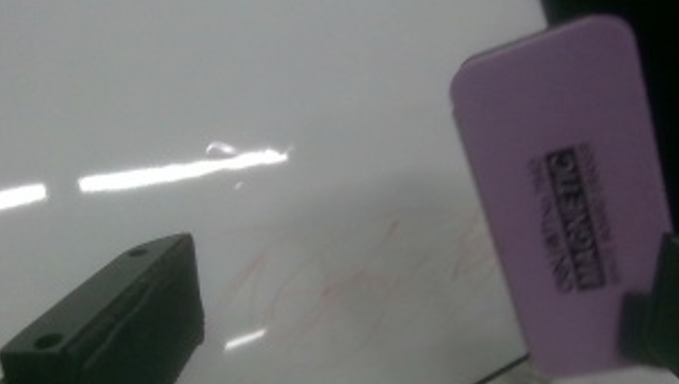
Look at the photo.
Prompt: Which of these is closer to the viewer: the spot at [341, 241] or the spot at [525, 366]?
Response: the spot at [341, 241]

Prompt: Which is further into the scene, the spot at [434, 287] or the spot at [203, 203]?
Response: the spot at [434, 287]

Prompt: Is the spot at [555, 3] less than 600 millimeters from the camera?
Response: yes

